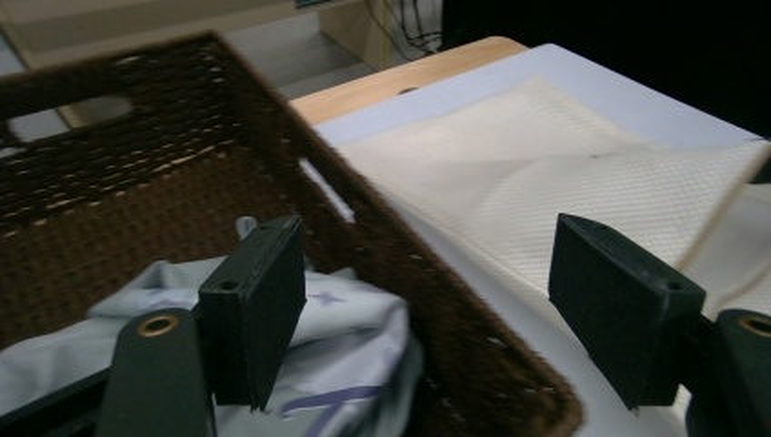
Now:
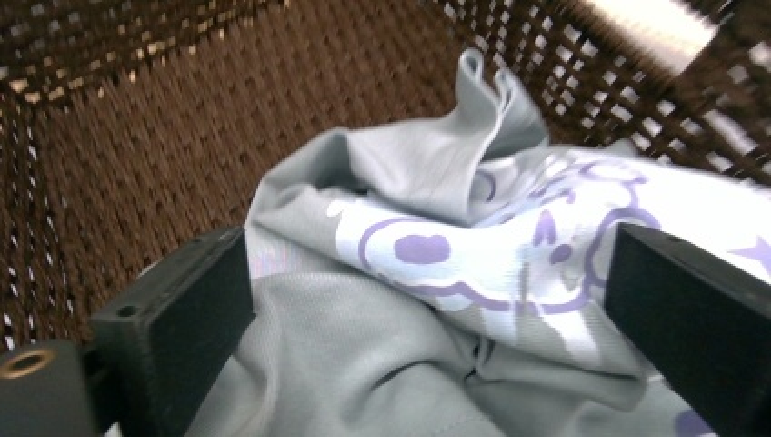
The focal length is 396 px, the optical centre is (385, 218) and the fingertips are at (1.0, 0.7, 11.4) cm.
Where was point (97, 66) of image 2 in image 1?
[12, 215]
